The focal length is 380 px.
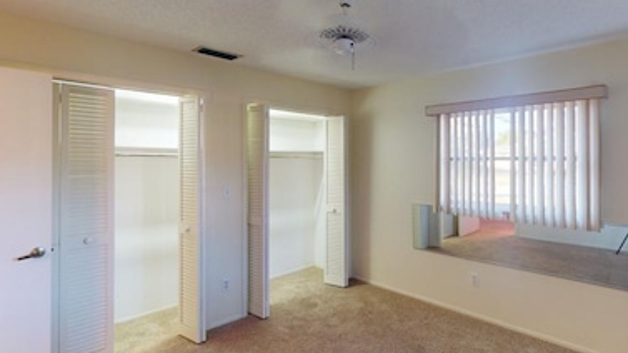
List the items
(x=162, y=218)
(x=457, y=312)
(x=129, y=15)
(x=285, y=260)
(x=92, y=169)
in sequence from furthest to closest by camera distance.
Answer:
(x=285, y=260) > (x=162, y=218) > (x=457, y=312) > (x=92, y=169) > (x=129, y=15)

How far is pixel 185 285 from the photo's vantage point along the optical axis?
3.57 m

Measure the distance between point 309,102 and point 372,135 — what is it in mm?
858

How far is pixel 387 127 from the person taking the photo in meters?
4.39

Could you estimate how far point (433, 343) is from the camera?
123 inches

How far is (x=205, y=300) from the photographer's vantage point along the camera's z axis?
3640 mm

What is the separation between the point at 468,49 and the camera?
9.69 feet

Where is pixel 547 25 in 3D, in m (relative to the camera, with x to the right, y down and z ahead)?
(1.62, -1.04, 2.35)

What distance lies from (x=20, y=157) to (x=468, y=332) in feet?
11.6

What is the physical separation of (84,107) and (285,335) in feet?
7.83

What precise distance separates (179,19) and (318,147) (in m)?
3.28

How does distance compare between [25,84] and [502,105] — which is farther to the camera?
[502,105]

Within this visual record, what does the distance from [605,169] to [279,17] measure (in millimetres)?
2638

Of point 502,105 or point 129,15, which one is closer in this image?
point 129,15

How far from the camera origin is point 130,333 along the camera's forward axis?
3795mm

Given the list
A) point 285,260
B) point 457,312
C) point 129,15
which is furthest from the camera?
point 285,260

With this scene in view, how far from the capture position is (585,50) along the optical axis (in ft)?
8.79

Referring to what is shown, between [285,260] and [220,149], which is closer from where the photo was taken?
[220,149]

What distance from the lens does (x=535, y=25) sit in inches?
93.0

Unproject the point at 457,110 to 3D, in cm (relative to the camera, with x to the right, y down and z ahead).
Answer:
(144, -66, 356)

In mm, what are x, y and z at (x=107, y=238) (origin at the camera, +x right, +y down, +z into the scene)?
(-1511, 460, 3251)

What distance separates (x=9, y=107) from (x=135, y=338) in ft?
6.93

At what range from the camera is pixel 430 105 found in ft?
12.7
